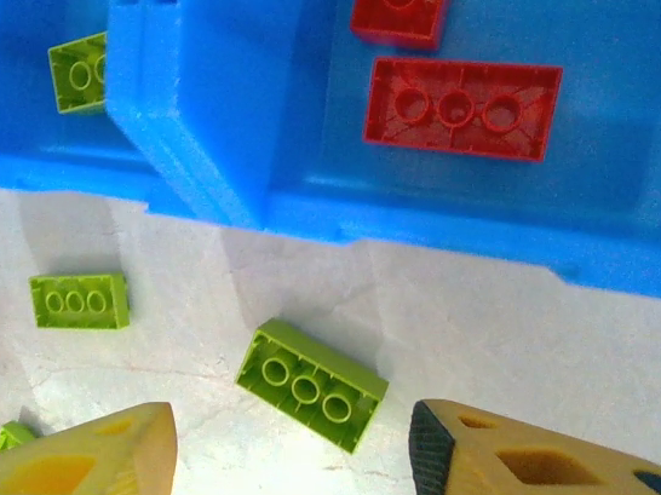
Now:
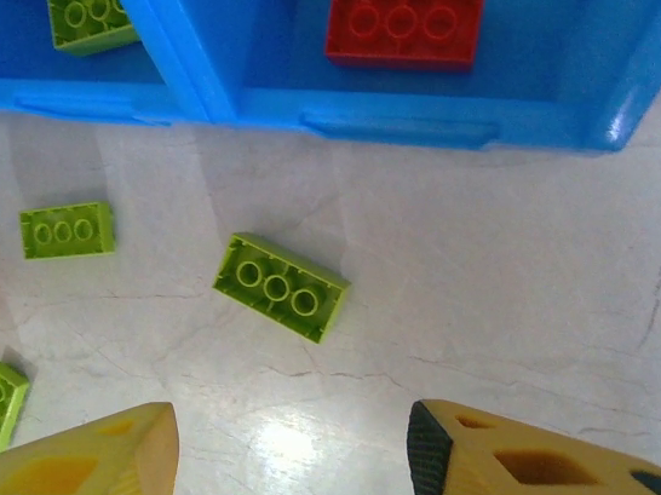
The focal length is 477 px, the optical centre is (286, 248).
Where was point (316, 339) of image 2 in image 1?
[350, 449]
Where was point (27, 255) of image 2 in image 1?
[39, 323]
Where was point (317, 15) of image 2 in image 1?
[353, 82]
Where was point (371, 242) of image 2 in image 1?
[411, 339]
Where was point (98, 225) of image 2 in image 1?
[112, 299]
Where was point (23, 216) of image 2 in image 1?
[33, 282]
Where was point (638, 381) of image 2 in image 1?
out of view
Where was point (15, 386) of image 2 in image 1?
hidden
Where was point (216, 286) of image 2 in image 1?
[239, 381]
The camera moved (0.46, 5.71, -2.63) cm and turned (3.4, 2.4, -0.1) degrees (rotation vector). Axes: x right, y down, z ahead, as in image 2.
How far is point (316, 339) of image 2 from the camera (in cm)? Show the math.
In image 1: (350, 449)
Lens distortion: small
Corrected for the turn = (350, 449) rotated by (-3.4, -2.4, 0.1) degrees = (331, 482)
Parallax in y = 482 - 339 = 143 px
Pixels from centre = 482 - 248 = 234 px
Depth = (focal length * move down - pixels from centre * move ahead) / parallax = (477 * 5.71 - 234 * (-2.63)) / 143 = (2723.67 - (-615.42)) / 143 = 3339.09 / 143 = 23.4 cm
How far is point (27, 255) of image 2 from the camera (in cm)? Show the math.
In image 1: (39, 323)
Lens distortion: small
Corrected for the turn = (39, 323) rotated by (-3.4, -2.4, 0.1) degrees = (10, 354)
Parallax in y = 354 - 255 = 99 px
Pixels from centre = 354 - 248 = 106 px
Depth = (focal length * move down - pixels from centre * move ahead) / parallax = (477 * 5.71 - 106 * (-2.63)) / 99 = (2723.67 - (-278.78)) / 99 = 3002.45 / 99 = 30.3 cm
